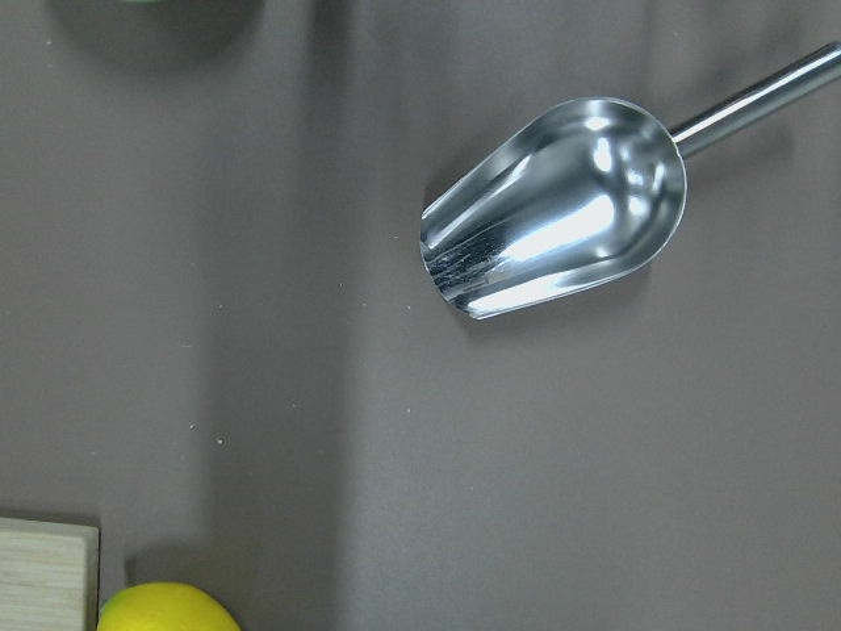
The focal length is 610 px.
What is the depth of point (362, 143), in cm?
36.9
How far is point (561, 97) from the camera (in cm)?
36.6
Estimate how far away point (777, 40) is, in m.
0.361
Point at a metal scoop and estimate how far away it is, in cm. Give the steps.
Position in the image: (559, 212)
Opposite edges: (613, 99), (664, 246)
Span in the image = √((664 − 613)² + (246 − 99)²) = 156 px
Real span ≈ 8.3 cm
Depth = focal length × real span ÷ span in the image = 610 × 8.3 ÷ 156 = 32.5 cm
